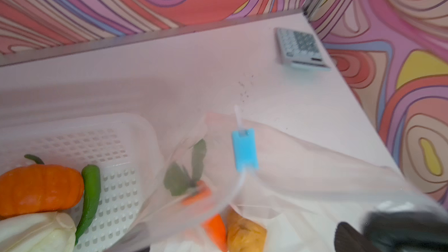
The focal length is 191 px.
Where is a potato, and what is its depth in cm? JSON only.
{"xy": [245, 239], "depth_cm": 28.3}
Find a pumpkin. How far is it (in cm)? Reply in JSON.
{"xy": [34, 190], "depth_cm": 21.8}
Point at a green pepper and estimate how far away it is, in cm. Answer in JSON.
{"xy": [90, 194], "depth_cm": 27.2}
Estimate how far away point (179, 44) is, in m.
0.438
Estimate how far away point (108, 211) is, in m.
0.290
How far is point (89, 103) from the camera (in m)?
0.342
